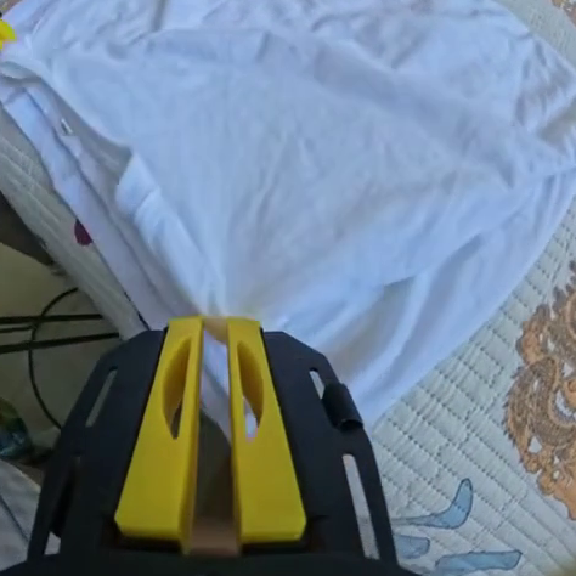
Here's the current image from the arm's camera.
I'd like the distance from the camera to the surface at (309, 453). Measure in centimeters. 7.0 cm
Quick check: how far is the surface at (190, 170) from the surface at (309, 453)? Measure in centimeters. 16.7 cm
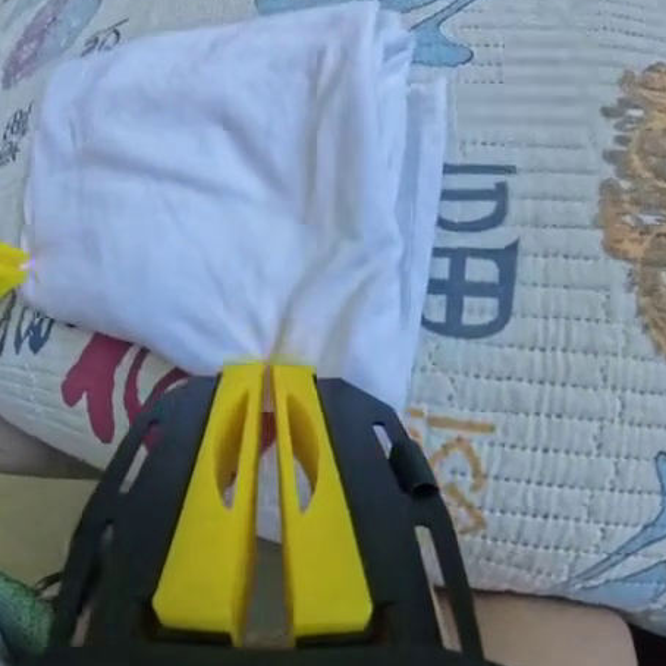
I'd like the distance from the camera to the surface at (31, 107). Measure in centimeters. 29.6 cm
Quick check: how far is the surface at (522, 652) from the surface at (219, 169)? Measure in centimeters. 25.5 cm
